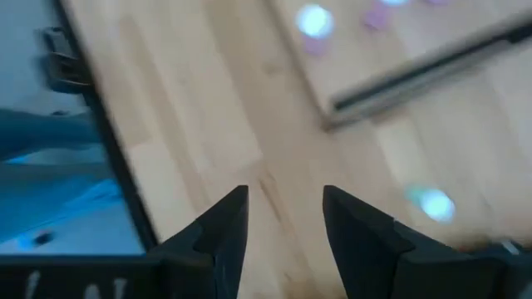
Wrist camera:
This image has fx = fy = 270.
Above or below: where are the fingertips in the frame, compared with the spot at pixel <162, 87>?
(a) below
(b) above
(a)
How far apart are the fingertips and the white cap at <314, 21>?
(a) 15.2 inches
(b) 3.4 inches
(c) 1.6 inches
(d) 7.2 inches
(d)
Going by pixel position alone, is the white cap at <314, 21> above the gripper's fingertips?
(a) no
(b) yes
(b)
